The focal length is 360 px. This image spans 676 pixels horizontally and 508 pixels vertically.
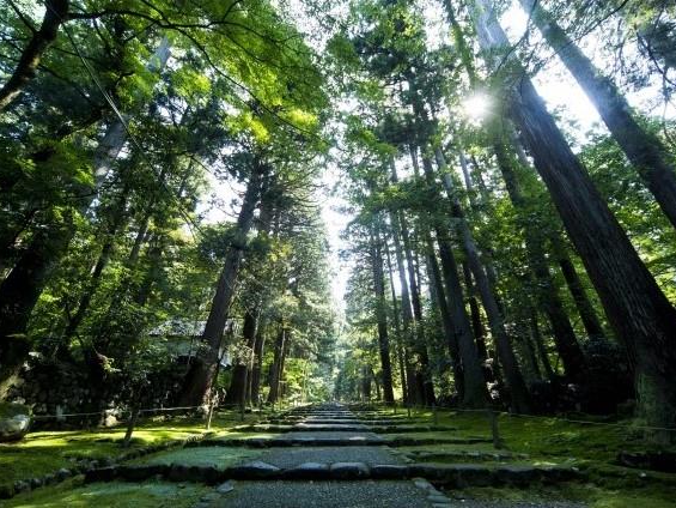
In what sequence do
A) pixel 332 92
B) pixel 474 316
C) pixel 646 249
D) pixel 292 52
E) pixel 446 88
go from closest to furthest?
pixel 292 52, pixel 332 92, pixel 446 88, pixel 646 249, pixel 474 316

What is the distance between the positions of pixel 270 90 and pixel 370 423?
877 cm

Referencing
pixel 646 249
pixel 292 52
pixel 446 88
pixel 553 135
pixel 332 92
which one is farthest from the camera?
pixel 646 249

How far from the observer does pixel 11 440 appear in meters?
5.31

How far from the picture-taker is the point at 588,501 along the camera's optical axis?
3098 millimetres

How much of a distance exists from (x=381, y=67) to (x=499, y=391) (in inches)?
423

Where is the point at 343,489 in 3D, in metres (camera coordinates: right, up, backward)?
(0.06, -2.27, -3.50)

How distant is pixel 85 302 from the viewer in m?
8.00

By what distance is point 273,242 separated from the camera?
11958 mm

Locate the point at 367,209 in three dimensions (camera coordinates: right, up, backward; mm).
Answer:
(940, 1402, -11345)

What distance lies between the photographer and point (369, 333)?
25330mm

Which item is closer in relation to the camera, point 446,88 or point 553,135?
point 553,135

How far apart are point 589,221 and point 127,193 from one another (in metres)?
8.05

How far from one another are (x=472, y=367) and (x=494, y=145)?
6389 mm

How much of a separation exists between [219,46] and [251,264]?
408 inches

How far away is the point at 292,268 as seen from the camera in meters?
20.0

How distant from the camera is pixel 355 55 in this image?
12.8 feet

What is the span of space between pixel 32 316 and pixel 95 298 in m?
1.22

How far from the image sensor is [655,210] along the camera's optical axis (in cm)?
912

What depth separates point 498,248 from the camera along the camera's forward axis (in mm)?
10639

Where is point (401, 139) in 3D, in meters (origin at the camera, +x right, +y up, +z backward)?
(2.16, 3.88, -12.31)

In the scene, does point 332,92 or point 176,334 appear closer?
point 332,92

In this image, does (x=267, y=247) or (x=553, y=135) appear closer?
(x=553, y=135)
